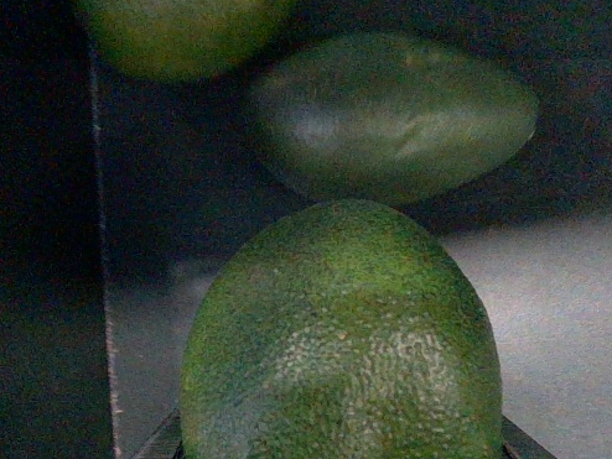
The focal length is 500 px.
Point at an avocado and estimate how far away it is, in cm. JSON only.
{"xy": [342, 415], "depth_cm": 6.7}
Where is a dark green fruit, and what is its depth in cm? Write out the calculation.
Pixel: (169, 37)
Edges: (93, 37), (270, 37)
Size in pixels = 270 - 93 = 177 px
Actual size ~ 6.3 cm
Distance from the camera = focal length * actual size / size in pixels = 500 * 6.3 / 177 = 17.8 cm
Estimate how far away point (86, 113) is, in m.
0.22
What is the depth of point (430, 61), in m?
0.14
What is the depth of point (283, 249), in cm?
7.8
